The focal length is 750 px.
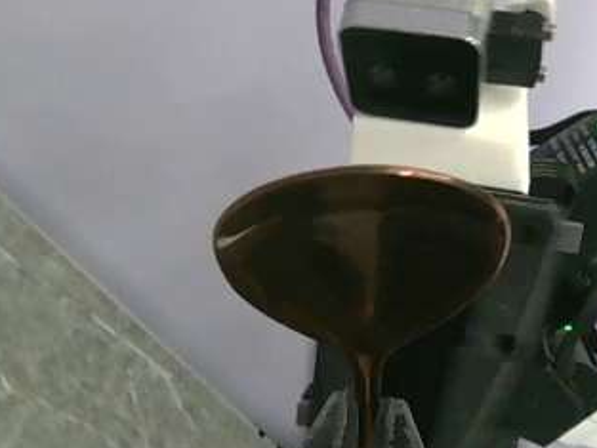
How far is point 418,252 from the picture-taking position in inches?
4.99

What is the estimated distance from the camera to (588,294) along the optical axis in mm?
310

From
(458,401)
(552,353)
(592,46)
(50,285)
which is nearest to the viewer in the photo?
(458,401)

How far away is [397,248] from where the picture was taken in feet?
0.41

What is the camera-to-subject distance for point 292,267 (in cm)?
12.8

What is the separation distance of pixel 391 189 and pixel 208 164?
26.33 inches

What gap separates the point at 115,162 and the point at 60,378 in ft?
0.76

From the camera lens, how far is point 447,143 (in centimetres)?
25.3

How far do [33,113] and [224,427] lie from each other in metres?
0.37

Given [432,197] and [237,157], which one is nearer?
[432,197]

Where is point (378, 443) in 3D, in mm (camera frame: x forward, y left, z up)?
(110, -12, -33)

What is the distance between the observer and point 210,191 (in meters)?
0.79

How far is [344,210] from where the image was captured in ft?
0.41

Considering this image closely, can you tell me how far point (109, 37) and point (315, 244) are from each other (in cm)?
67.2

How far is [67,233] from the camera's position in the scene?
836 millimetres

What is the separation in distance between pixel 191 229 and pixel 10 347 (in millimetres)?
221

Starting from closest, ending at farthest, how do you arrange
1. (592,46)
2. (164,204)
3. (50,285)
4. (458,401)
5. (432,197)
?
(432,197)
(458,401)
(592,46)
(50,285)
(164,204)

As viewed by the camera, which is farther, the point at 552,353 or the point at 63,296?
the point at 63,296

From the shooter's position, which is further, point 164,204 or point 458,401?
point 164,204

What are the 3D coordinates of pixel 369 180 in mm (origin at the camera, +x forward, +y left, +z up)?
(124, -12, 7)

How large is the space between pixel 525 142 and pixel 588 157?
0.158 ft

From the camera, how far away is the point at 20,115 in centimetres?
80.1

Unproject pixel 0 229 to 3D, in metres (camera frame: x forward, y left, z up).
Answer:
(0.757, 0.279, -0.008)
